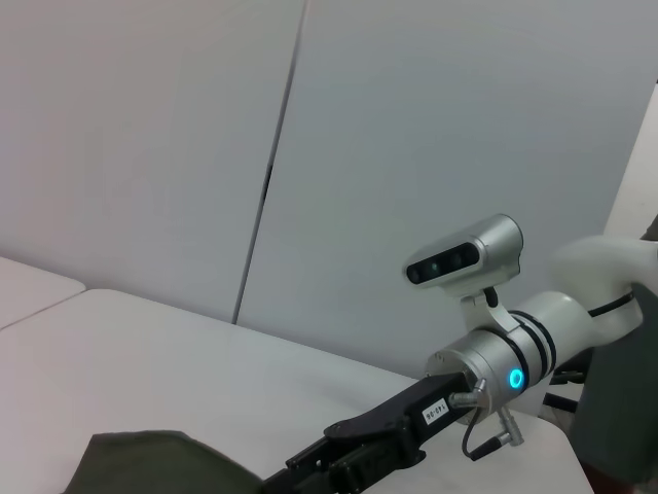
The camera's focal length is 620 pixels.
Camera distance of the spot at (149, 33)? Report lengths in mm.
around 723 mm
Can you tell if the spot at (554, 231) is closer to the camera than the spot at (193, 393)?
no
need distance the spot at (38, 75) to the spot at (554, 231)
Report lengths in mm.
around 627 mm
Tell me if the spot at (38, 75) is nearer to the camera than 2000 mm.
yes
